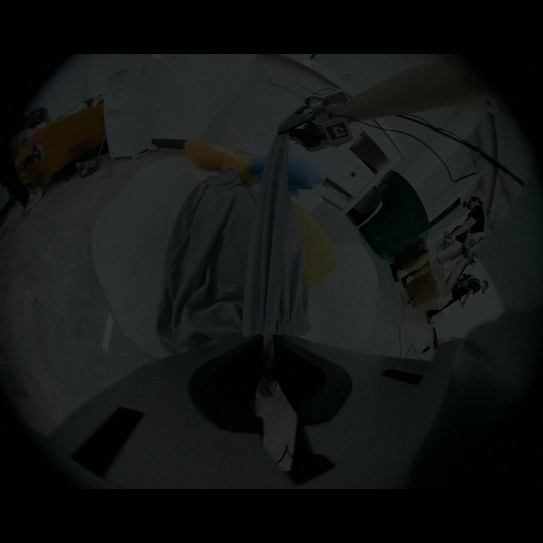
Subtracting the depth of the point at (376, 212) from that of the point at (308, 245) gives -17 in.
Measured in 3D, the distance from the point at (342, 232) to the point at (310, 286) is 14 in.
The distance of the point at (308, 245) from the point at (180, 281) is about 11 in.
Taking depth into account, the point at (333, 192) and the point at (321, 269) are 31 in apart.
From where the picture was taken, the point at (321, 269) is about 11 in away.
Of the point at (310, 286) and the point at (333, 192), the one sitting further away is the point at (333, 192).
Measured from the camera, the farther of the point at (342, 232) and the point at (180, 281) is the point at (342, 232).
